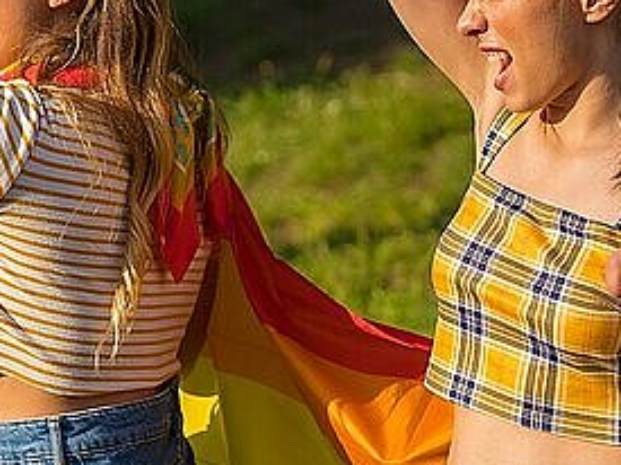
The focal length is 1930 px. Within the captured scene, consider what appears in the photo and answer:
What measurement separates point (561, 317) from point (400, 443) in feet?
2.31

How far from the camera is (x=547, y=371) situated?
2.66 metres

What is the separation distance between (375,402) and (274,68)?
7.56 m

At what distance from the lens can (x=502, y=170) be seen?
9.21 ft

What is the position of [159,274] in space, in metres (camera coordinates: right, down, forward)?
(-0.23, 0.06, 2.91)

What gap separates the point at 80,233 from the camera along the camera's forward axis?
9.03 feet

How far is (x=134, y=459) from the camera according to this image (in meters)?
2.86

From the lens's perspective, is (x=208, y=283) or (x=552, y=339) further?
(x=208, y=283)

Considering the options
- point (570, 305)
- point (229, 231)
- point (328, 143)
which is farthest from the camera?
point (328, 143)

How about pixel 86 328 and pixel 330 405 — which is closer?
pixel 86 328

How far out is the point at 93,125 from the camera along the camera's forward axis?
275 cm

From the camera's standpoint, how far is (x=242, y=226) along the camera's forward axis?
3.29 m

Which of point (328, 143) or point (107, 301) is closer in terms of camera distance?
point (107, 301)

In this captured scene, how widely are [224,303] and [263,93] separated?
22.2ft

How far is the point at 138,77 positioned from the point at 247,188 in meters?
5.81

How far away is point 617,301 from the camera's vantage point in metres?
2.57

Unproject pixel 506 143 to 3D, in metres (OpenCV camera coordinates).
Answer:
(0.29, -0.13, 2.85)

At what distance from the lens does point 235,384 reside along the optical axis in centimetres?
336

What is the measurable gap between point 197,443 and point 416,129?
18.2 feet

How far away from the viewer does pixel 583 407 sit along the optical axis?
2.65 m

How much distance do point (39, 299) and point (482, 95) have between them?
77cm

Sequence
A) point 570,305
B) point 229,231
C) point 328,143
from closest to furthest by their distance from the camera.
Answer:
point 570,305 → point 229,231 → point 328,143

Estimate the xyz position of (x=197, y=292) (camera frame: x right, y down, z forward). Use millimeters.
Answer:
(-182, 96, 3135)
